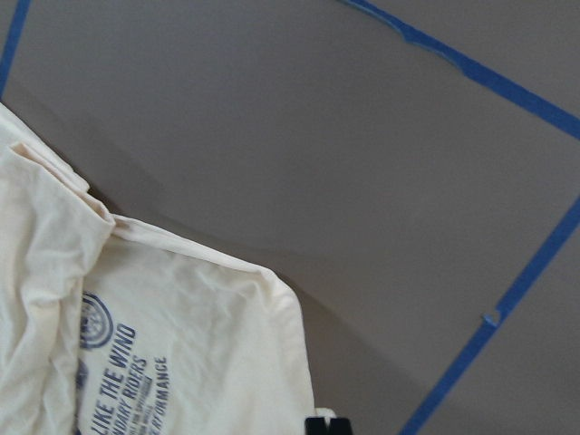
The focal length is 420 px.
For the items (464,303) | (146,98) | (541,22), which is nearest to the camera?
(541,22)

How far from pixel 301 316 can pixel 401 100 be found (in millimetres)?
158

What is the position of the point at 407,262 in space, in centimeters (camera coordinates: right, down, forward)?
(7.8, 3.1, 28.2)

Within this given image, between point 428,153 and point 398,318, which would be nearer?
point 428,153

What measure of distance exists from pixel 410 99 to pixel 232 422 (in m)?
0.250

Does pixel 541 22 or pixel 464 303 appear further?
pixel 464 303

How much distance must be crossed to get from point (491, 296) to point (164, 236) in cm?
23.4

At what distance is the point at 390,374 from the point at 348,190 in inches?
5.34

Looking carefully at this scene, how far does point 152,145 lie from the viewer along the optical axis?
30.6 cm

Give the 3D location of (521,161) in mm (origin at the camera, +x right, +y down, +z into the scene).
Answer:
(141, -33, 256)

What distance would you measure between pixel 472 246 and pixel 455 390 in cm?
10.4

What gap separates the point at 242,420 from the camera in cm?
28.7

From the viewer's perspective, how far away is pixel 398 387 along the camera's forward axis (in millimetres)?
300

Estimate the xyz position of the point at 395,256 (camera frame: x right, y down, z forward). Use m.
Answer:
(0.071, 0.028, 0.283)

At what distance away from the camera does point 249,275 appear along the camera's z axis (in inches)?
11.83

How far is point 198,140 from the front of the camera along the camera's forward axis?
0.298m

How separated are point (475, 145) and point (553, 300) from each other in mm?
111

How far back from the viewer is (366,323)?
0.973ft

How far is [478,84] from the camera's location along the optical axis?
253 mm

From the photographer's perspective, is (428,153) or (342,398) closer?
(428,153)

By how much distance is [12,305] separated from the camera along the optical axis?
0.359 meters

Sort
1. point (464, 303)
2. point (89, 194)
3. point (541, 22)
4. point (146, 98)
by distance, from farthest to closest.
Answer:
1. point (89, 194)
2. point (146, 98)
3. point (464, 303)
4. point (541, 22)

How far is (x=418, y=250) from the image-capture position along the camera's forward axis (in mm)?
280
